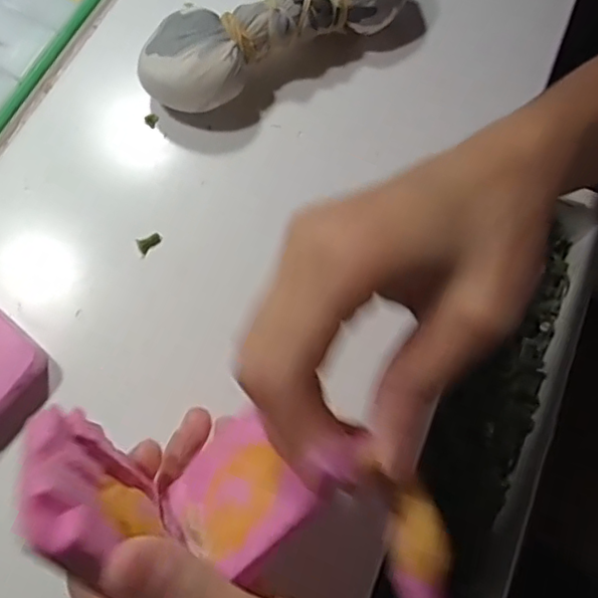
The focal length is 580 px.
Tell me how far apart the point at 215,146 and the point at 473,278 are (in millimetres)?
190

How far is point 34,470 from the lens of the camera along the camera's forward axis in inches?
6.72

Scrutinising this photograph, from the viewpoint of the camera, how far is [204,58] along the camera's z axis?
273mm

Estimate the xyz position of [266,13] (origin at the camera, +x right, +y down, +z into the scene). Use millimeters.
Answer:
(-17, -151, 282)

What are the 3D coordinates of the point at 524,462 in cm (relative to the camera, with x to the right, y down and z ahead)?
(11.9, 8.2, 36.0)

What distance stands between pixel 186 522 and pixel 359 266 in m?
0.12

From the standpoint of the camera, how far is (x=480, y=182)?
0.576 ft

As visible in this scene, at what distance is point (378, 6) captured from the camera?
0.30 meters

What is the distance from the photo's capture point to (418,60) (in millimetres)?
336

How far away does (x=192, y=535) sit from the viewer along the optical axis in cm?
22.3

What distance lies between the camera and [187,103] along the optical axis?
289 millimetres

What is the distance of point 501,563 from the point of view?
351 mm

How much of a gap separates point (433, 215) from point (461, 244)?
0.01 metres

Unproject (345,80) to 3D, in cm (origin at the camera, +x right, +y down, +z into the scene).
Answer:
(2.6, -13.0, 32.7)

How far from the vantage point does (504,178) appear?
17.8 cm
